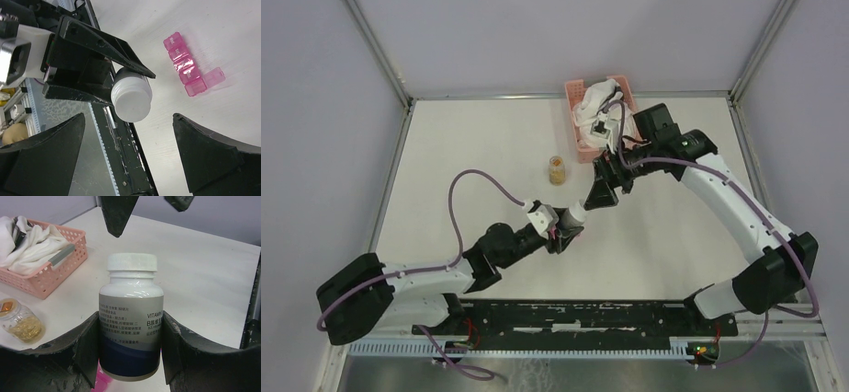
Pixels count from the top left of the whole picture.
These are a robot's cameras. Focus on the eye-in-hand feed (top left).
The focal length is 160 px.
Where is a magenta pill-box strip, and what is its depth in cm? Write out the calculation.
Pixel: (185, 65)
Edges: (178, 32), (207, 87)
Size in pixels = √((207 − 178)² + (87 − 32)²) = 62 px
Real size ≈ 13.4 cm
Depth = focal length × real size ÷ size in pixels = 160 × 13.4 ÷ 62 = 34.6 cm
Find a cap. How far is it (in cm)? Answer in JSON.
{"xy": [130, 100], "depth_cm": 16.6}
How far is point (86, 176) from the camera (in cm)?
53.3
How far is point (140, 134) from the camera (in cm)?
42.0
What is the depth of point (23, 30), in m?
0.16
